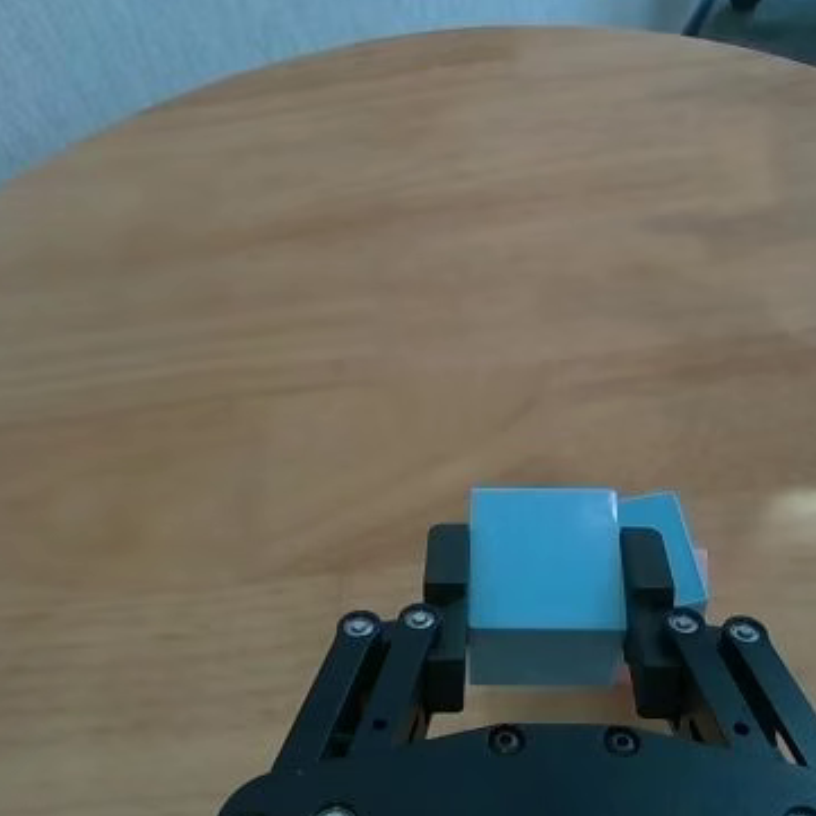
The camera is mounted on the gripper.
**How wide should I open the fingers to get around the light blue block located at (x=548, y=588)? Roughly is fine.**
1 in

